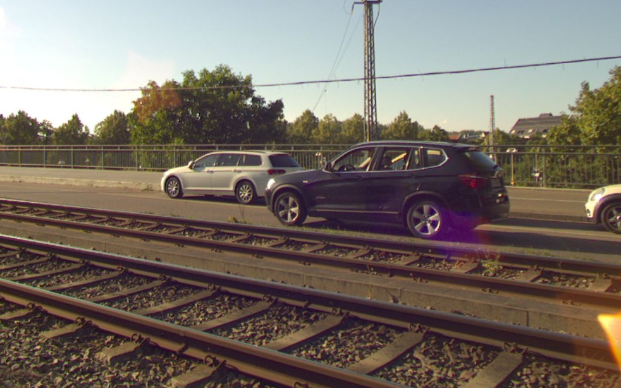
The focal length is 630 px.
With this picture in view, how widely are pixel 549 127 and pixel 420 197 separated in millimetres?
15466

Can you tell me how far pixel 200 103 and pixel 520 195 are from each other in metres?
25.1

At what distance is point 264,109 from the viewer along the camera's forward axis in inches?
1331

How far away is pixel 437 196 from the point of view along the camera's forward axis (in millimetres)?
10945

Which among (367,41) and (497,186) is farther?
(367,41)

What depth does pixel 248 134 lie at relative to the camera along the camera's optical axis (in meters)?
32.7

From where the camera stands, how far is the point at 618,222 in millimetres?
12699

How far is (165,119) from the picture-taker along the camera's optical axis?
31.7m

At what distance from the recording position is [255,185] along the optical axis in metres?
17.1

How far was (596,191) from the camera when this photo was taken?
43.8ft

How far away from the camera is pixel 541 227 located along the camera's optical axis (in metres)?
10.3

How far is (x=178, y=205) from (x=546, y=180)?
9.77 metres

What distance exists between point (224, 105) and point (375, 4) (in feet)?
46.2

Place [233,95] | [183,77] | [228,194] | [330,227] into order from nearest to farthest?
[330,227] → [228,194] → [233,95] → [183,77]

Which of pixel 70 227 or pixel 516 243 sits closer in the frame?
pixel 70 227

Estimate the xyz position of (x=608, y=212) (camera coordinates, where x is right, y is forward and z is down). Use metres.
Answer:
(5.48, 12.87, 0.27)

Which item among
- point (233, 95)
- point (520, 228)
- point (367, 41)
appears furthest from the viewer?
point (367, 41)

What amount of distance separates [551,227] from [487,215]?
2.99 ft

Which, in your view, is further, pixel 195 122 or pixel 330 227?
pixel 195 122

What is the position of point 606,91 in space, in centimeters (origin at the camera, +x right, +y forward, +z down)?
(882, 2040, -307)

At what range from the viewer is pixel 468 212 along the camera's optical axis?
10.9 meters

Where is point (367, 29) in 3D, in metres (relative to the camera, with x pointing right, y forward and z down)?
(3.59, 40.70, -10.32)

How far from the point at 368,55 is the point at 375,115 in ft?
12.4
